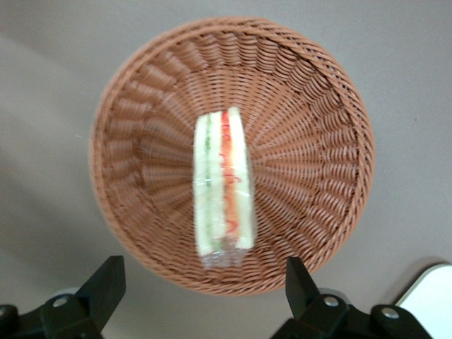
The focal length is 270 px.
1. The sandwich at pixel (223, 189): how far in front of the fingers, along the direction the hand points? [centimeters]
Approx. 8.1 centimeters
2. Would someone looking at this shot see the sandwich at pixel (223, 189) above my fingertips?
Yes
